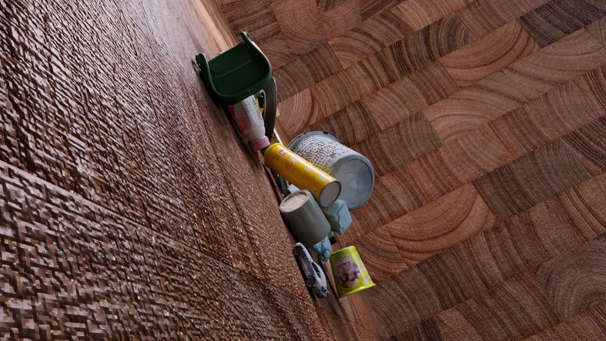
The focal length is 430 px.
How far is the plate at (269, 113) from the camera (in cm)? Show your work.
Endpoints: (272, 78), (269, 140)
Real size ≈ 15.2 cm
Size in pixels = sqrt((272 - 269)^2 + (140 - 78)^2) = 62 px
Distance = focal length * real size / size in pixels = 430 * 15.2 / 62 = 105.4 cm
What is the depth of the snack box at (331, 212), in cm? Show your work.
Endpoints: (292, 184), (349, 225)
Real size ≈ 17.6 cm
Size in pixels = sqrt((349 - 292)^2 + (225 - 184)^2) = 70 px
Distance = focal length * real size / size in pixels = 430 * 17.6 / 70 = 108.1 cm
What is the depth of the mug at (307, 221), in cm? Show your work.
Endpoints: (290, 193), (319, 242)
Real size ≈ 13.0 cm
Size in pixels = sqrt((319 - 290)^2 + (242 - 193)^2) = 57 px
Distance = focal length * real size / size in pixels = 430 * 13.0 / 57 = 98.1 cm
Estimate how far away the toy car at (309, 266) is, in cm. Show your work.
Endpoints: (300, 242), (322, 298)
Real size ≈ 11.8 cm
Size in pixels = sqrt((322 - 300)^2 + (298 - 242)^2) = 60 px
Distance = focal length * real size / size in pixels = 430 * 11.8 / 60 = 84.6 cm
